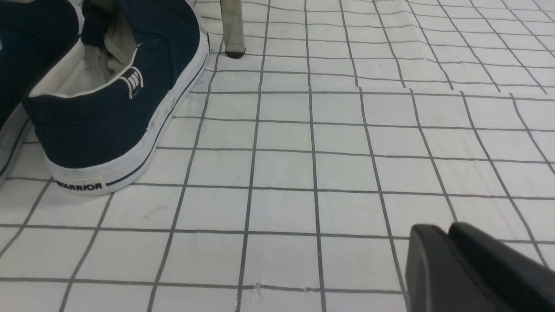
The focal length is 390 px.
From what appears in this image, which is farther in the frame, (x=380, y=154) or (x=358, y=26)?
(x=358, y=26)

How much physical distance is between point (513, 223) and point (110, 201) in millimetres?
285

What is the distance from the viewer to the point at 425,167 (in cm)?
31.8

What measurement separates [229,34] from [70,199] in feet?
0.73

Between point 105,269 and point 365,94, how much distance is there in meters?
0.27

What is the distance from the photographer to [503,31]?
19.78 inches

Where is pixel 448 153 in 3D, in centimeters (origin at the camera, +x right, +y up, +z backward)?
(13.6, 0.8, -33.1)

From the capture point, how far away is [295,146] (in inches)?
12.89

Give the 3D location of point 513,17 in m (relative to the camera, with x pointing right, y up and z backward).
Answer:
(0.311, 0.200, -0.538)

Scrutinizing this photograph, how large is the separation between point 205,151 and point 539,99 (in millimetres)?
334

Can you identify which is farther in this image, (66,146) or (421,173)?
(421,173)

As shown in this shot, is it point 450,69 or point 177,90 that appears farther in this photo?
point 450,69

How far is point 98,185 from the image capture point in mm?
271

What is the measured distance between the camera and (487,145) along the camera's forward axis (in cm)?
34.2

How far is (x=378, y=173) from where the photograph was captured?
31.0cm

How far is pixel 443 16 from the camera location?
1.726 ft

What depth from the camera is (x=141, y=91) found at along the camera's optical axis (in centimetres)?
28.3

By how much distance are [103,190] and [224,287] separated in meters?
0.11

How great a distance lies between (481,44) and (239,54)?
29.1 cm

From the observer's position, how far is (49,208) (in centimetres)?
26.9

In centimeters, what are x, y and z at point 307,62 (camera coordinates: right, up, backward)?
(2.3, 10.9, -42.4)

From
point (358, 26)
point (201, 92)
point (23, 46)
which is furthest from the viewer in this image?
point (358, 26)

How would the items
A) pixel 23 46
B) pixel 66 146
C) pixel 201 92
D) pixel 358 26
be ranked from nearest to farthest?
pixel 66 146, pixel 23 46, pixel 201 92, pixel 358 26
